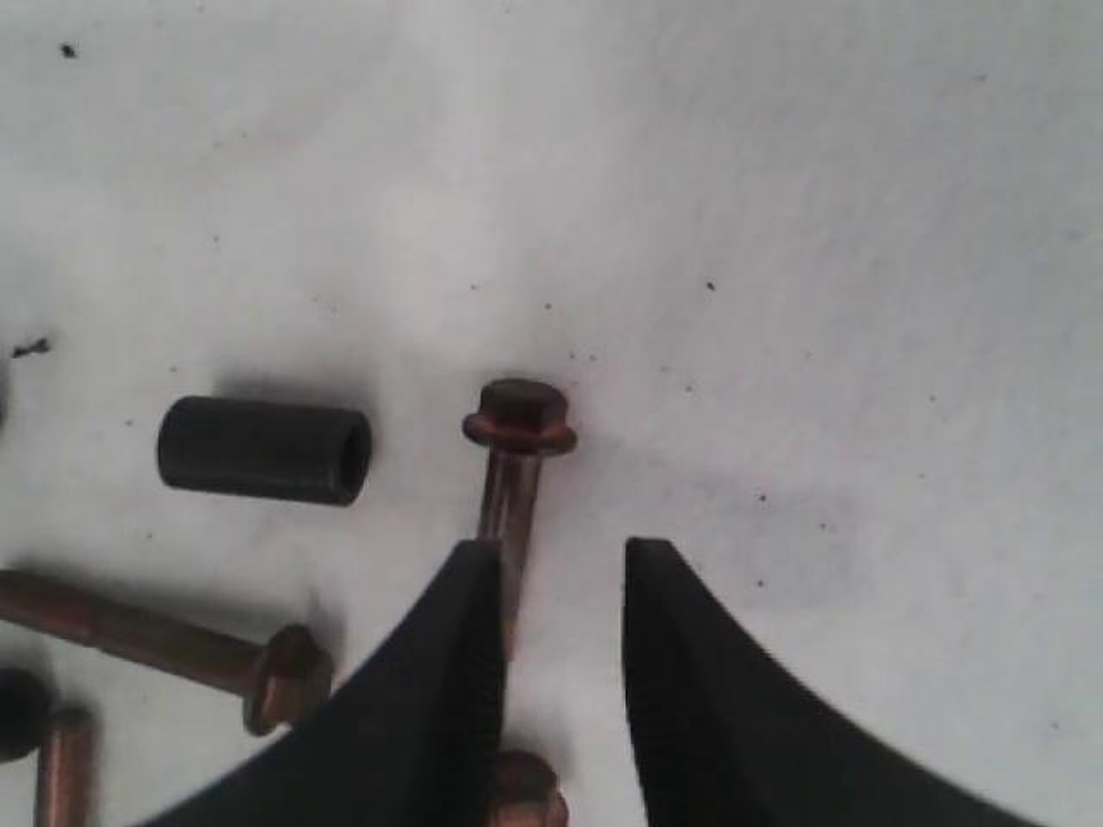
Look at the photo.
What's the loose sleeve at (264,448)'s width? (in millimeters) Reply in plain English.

The span of the loose sleeve at (264,448) from edge to edge is 18 millimeters.

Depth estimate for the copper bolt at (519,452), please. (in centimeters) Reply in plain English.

The copper bolt at (519,452) sits 15.2 centimeters from the camera.

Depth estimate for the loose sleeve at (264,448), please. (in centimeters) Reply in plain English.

Measured from the camera, the loose sleeve at (264,448) is 15.2 centimeters away.

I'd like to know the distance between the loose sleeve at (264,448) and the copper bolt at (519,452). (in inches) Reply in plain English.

distance from the loose sleeve at (264,448) to the copper bolt at (519,452) is roughly 1.8 inches

